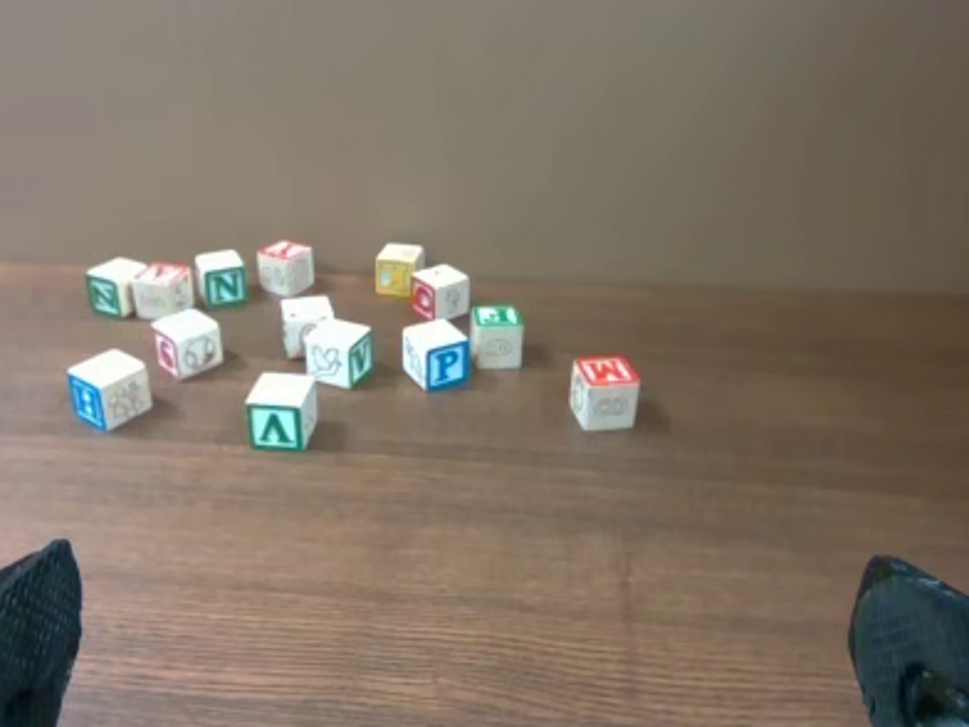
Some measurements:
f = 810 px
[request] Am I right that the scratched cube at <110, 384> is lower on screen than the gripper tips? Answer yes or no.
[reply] no
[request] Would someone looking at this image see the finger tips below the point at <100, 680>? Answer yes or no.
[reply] no
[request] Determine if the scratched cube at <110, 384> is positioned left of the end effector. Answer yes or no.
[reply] yes
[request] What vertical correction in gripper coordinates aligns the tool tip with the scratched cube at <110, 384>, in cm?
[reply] 14.9 cm down
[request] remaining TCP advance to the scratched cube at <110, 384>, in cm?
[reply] around 29.9 cm
